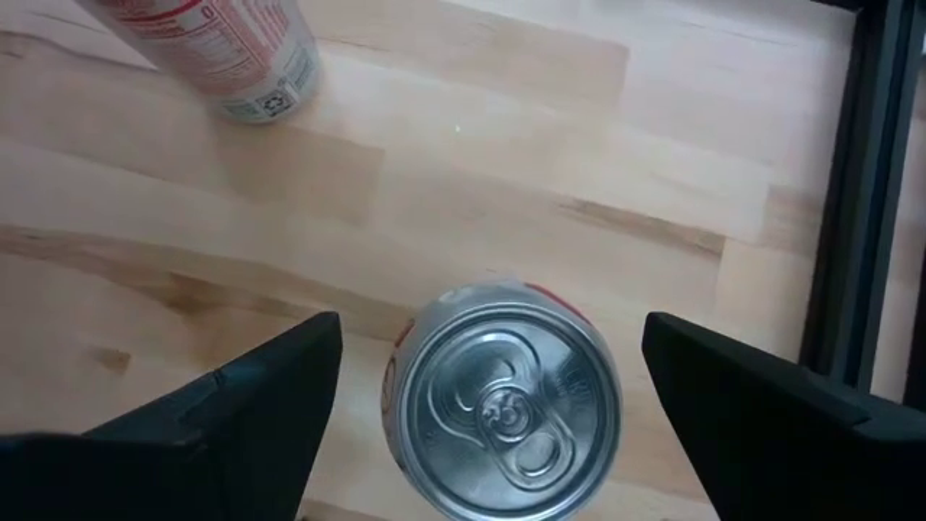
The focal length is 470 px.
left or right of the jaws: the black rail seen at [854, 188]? right
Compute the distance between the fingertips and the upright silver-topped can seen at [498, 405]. roughly 1.7 centimetres
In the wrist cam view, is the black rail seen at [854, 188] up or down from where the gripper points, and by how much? 0.6 centimetres up
